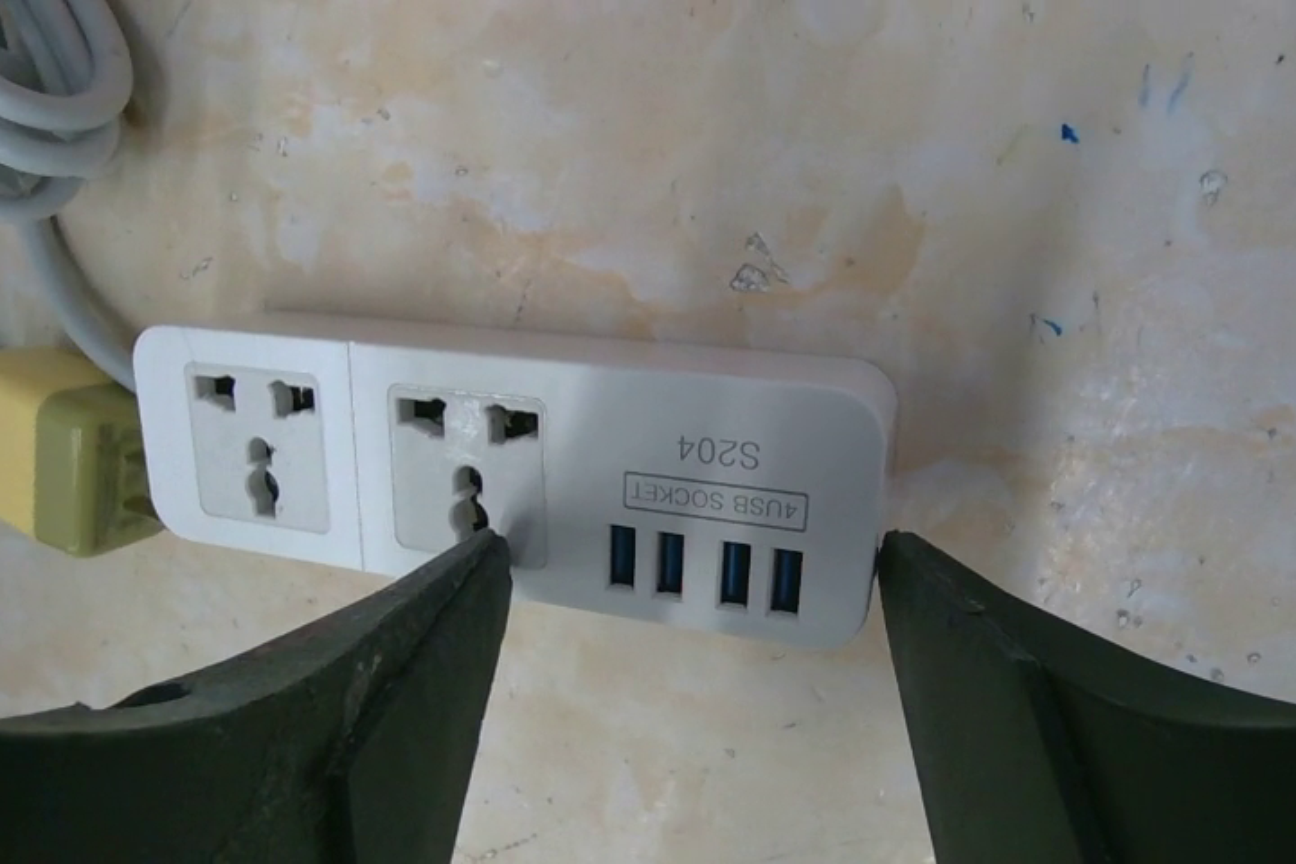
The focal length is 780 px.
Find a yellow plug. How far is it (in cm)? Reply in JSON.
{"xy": [49, 427], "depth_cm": 17.9}
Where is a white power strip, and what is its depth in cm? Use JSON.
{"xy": [670, 467], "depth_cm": 13.8}
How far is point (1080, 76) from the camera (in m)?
0.136
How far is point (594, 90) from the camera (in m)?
0.157
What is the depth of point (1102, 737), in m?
0.068
